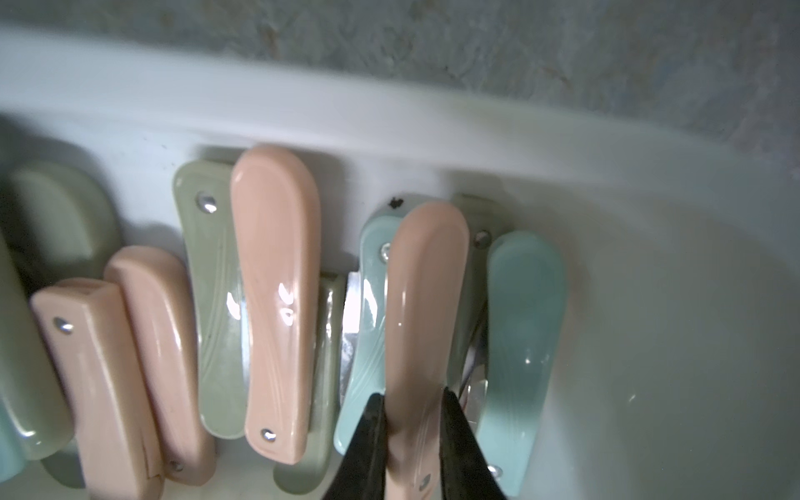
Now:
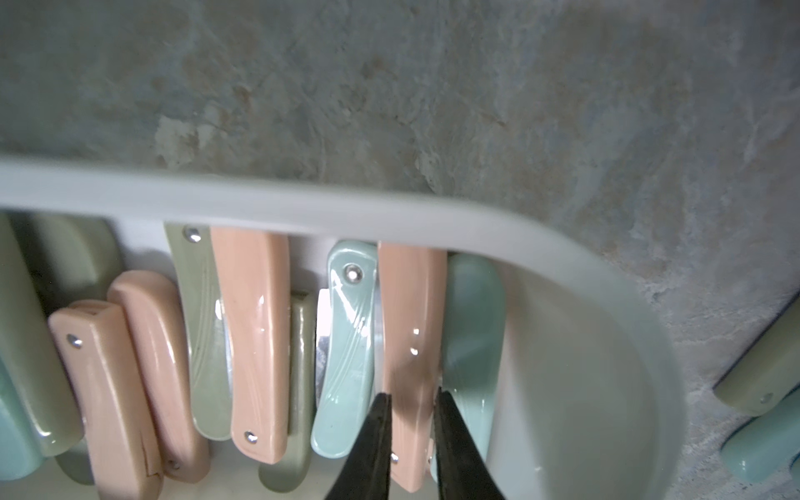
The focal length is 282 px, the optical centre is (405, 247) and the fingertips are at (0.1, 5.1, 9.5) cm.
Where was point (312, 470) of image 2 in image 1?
[332, 469]
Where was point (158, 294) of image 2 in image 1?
[164, 273]
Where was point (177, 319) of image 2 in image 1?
[186, 303]
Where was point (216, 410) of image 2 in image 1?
[227, 405]
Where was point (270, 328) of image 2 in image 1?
[296, 311]
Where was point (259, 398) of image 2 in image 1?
[281, 391]
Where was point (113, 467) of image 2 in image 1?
[108, 469]
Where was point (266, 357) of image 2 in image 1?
[291, 345]
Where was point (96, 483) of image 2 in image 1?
[88, 486]
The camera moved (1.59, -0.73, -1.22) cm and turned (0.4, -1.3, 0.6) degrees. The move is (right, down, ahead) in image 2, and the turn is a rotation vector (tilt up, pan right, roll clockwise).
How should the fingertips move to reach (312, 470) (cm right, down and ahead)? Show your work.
Same point in image 1: (332, 469)
Lens distortion: small
With the camera's turn undone = (332, 469) rotated by (-0.4, 1.3, -0.6) degrees = (341, 472)
Parallax in x = 341 − 312 = 29 px
Pixels from centre = 341 − 405 = -64 px
Depth = (focal length × move right − pixels from centre × move ahead) / parallax = (282 × 1.59 − (-64) × (-1.22)) / 29 = (448.38 − 78.08) / 29 = 370.3 / 29 = 12.8 cm
Right of the camera ≈ -4.2 cm
Down from the camera ≈ 9.5 cm
From the fingertips = (right, down, depth) − fingertips = (-4.2, 9.5, 12.8) − (0.1, 5.1, 9.5) = (-4.3, 4.4, 3.3) cm
If I closed now, would that point be between the fingertips? no
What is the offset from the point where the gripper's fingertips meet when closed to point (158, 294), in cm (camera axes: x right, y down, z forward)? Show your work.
Same point in image 1: (164, 273)
Lens distortion: small
With the camera's turn undone = (164, 273) rotated by (-0.4, 1.3, -0.6) degrees = (175, 277)
Parallax in x = 175 − 158 = 17 px
Pixels from centre = 175 − 405 = -230 px
Depth = (focal length × move right − pixels from centre × move ahead) / parallax = (282 × 1.59 − (-230) × (-1.22)) / 17 = (448.38 − 280.6) / 17 = 167.78 / 17 = 9.9 cm
Right of the camera = (x − centre x) × depth / focal length = (158 − 405) × 9.9 / 282 = -8.7 cm
Down from the camera = (y − centre y) × depth / focal length = (294 − 247) × 9.9 / 282 = 1.7 cm
From the fingertips = (right, down, depth) − fingertips = (-8.7, 1.7, 9.9) − (0.1, 5.1, 9.5) = (-8.8, -3.4, 0.4) cm
If I closed now, would that point be between the fingertips? no
